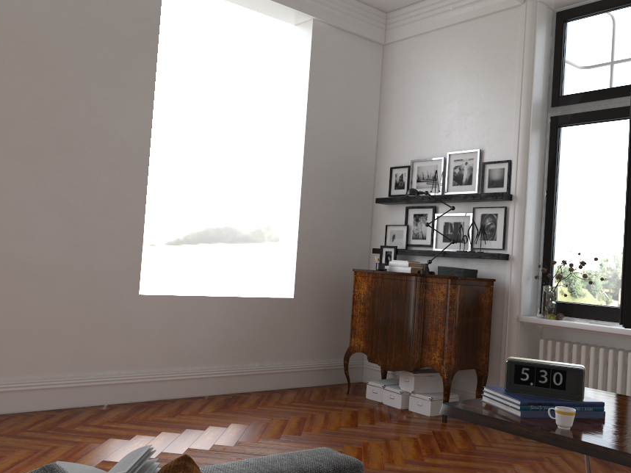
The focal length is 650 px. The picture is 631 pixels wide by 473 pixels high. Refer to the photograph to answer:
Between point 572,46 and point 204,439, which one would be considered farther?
point 572,46

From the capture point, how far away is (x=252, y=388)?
6.04 meters

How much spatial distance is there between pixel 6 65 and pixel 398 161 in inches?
151

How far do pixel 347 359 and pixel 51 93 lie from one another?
3.51m

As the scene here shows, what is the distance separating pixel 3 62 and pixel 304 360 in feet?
12.3

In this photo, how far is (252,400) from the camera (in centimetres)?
567

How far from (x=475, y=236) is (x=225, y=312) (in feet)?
7.80

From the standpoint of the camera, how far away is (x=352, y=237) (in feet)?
22.6

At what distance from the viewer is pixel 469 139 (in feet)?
20.3

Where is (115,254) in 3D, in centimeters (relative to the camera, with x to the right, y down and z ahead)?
(-160, 14, 516)

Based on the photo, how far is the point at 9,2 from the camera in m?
4.61

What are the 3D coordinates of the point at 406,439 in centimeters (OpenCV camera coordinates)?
(66, 148, 476)

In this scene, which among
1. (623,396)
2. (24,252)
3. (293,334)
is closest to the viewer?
(623,396)

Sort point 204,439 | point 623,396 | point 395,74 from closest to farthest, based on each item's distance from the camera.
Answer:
point 623,396 < point 204,439 < point 395,74

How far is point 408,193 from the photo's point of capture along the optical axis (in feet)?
20.0

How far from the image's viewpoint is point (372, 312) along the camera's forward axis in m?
5.99

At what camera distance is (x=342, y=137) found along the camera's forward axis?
6757 mm

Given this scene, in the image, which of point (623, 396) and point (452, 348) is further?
point (452, 348)

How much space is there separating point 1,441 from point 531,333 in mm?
4264

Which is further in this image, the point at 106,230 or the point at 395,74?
the point at 395,74

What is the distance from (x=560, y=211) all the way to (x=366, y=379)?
2.64 meters

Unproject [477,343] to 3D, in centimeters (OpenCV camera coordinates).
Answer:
(139, 92, 563)

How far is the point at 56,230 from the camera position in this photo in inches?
191
